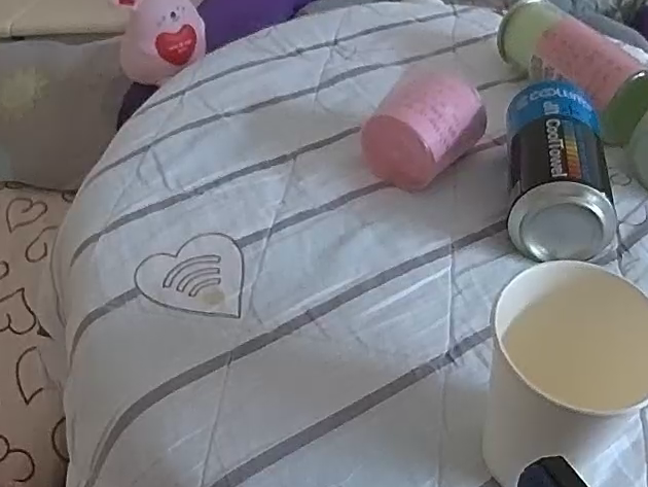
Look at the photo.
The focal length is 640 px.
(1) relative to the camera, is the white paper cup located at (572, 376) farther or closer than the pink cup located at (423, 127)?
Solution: closer
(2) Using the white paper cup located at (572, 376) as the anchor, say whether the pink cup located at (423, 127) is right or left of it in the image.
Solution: left
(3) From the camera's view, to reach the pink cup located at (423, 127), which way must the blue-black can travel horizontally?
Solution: left
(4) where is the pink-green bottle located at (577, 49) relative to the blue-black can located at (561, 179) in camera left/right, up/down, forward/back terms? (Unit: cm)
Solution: right: 8 cm, up: 12 cm and forward: 10 cm
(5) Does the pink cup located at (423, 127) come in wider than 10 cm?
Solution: no
